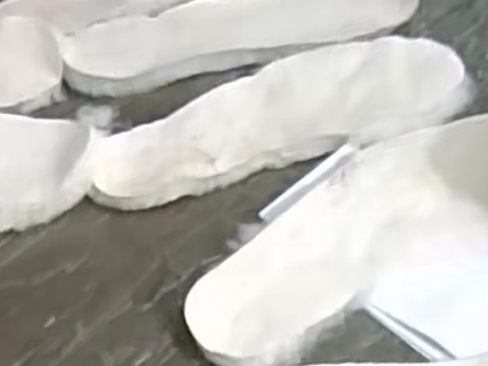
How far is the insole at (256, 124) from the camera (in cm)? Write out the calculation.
Edge pixels: (91, 172), (462, 61)
Physical span ≈ 26.9 cm
Apparent span = √((462 − 91)² + (172 − 61)²) = 387 px
Focal length ≈ 880 px
Distance = focal length × physical span ÷ apparent span = 880 × 26.9 ÷ 387 = 61.2 cm
